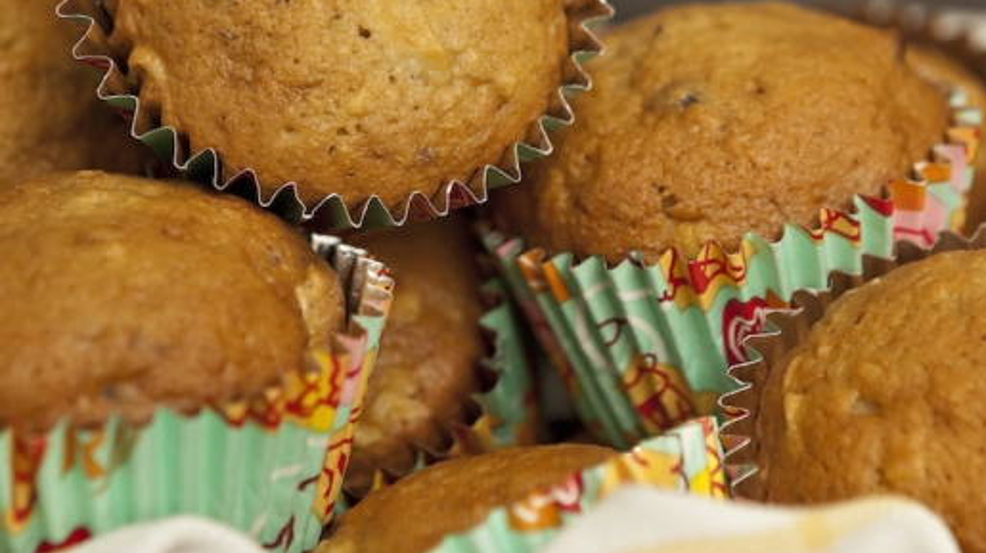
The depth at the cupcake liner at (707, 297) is 241 millimetres.
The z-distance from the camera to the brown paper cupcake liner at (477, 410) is 253 millimetres.
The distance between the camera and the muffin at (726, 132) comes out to 246 millimetres.
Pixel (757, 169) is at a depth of 243 millimetres.
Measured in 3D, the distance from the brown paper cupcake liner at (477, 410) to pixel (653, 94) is 51 millimetres.
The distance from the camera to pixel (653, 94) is 253 millimetres.
